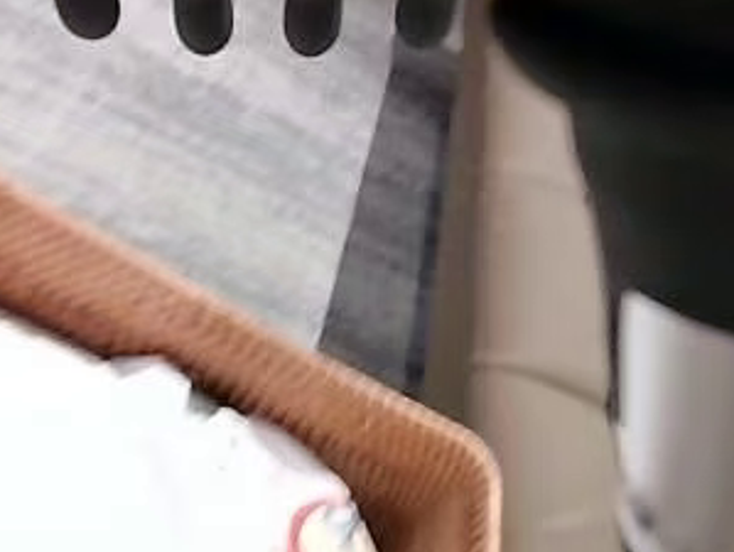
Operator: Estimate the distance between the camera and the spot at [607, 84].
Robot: I'd say 6.5 centimeters.
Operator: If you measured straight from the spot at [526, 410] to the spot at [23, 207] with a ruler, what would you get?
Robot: I'd say 31.5 centimeters.
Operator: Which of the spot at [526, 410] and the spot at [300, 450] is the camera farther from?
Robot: Probably the spot at [526, 410].
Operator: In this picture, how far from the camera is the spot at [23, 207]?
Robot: Depth: 36.7 centimeters.
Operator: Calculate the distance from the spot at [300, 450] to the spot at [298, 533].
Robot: About 5.0 centimeters, straight-line.
